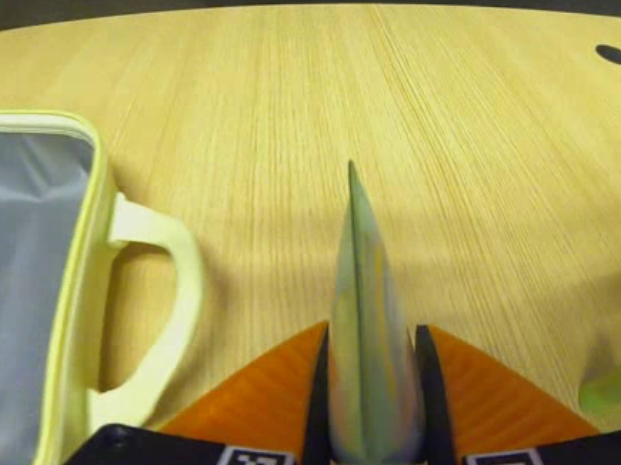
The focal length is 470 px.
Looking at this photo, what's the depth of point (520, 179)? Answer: 13 in, roughly.
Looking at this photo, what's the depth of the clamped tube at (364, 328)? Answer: 5 in, roughly.
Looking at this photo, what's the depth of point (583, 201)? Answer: 13 in, roughly.
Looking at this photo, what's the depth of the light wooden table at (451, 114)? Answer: 16 in, roughly.
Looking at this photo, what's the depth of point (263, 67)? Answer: 18 in, roughly.
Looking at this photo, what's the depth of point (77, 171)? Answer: 12 in, roughly.
